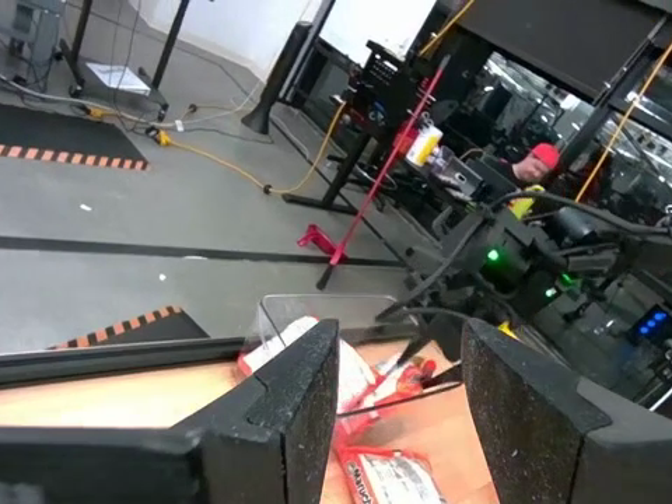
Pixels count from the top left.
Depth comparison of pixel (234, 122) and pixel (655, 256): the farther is pixel (234, 122).
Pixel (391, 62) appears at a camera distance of 2.29 m.
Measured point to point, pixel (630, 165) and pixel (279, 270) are 2.57 m apart.
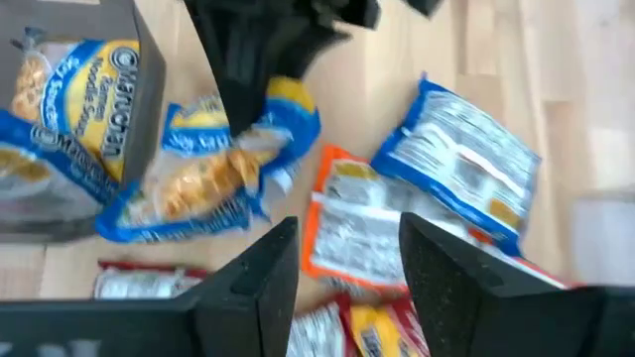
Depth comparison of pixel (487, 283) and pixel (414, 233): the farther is pixel (414, 233).
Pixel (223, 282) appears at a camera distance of 0.06 m.
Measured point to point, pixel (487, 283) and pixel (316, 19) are 0.16 m apart.
